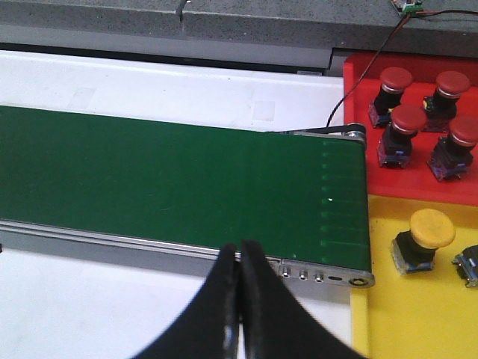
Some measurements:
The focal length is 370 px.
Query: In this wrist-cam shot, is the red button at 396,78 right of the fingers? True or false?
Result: True
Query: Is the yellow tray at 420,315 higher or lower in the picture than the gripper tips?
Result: Lower
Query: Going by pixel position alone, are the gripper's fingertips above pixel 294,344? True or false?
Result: True
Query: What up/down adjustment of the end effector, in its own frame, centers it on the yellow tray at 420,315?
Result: Down 0.183 metres
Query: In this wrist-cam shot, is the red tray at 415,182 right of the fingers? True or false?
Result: True
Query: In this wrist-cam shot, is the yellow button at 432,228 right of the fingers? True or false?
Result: True
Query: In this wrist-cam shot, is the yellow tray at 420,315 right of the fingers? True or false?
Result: True
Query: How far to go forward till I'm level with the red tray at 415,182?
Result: 0.316 metres
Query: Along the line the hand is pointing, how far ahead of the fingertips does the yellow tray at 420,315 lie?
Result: 0.187 metres
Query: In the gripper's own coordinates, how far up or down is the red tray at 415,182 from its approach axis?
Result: Down 0.099 metres
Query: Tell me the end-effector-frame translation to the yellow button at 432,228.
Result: Right 0.167 metres, down 0.091 metres, forward 0.191 metres
